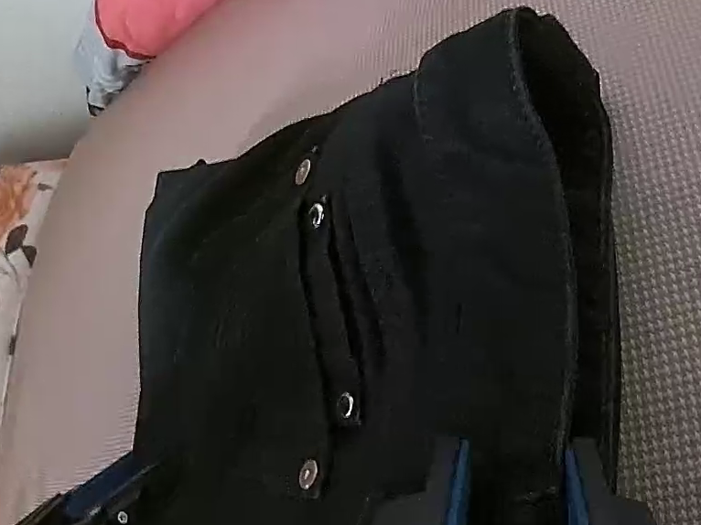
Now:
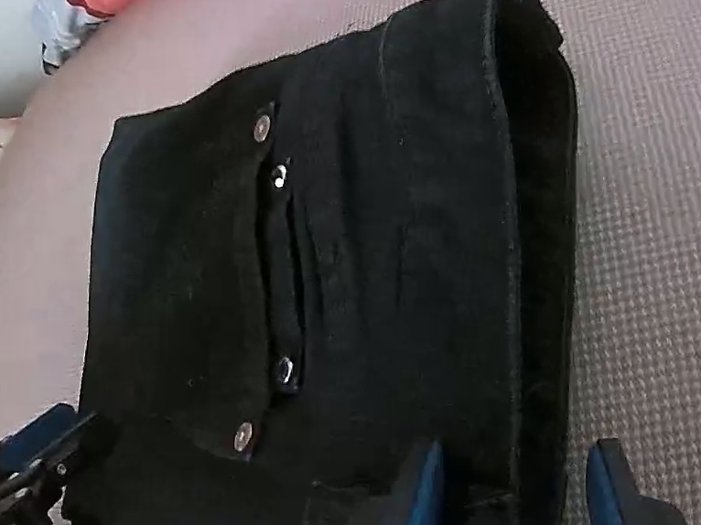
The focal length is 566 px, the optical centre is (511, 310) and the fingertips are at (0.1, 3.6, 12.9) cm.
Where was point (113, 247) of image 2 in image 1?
[160, 300]
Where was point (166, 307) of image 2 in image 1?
[216, 354]
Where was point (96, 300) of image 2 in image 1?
[147, 353]
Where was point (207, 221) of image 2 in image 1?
[254, 269]
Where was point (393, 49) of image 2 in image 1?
[428, 84]
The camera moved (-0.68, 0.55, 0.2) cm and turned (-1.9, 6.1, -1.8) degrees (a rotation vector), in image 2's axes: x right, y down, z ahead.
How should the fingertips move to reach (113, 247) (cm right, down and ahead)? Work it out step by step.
In image 1: (160, 300)
Lens distortion: too large to triangulate
Estimated depth ≈ 23.1 cm
Right of the camera ≈ -20.0 cm
Down from the camera ≈ -3.2 cm
From the fingertips = (right, down, depth) - fingertips = (-20.0, -3.2, 23.1) - (0.1, 3.6, 12.9) = (-20.1, -6.8, 10.2) cm
If I closed now, would that point be between the fingertips? no
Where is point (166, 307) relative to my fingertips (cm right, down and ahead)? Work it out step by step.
In image 1: (216, 354)
Lens distortion: too large to triangulate
Estimated depth ≈ 21.0 cm
Right of the camera ≈ -14.8 cm
Down from the camera ≈ -0.1 cm
From the fingertips = (right, down, depth) - fingertips = (-14.8, -0.1, 21.0) - (0.1, 3.6, 12.9) = (-14.9, -3.7, 8.1) cm
If I closed now, would that point be between the fingertips? no
